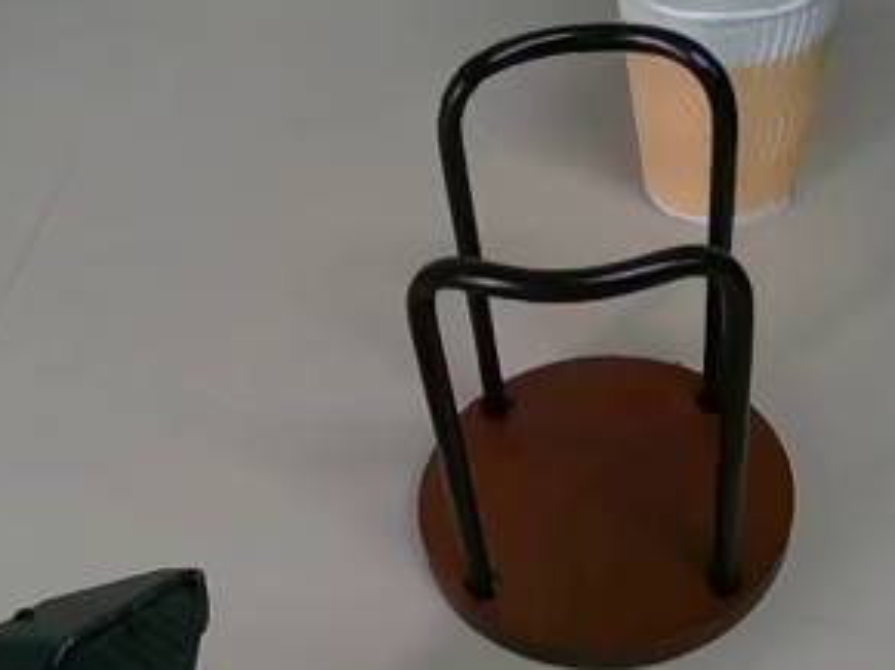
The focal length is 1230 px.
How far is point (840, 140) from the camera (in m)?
0.43
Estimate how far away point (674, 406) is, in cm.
35.9
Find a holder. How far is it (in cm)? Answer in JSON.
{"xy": [640, 520], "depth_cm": 33.6}
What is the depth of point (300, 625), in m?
0.34
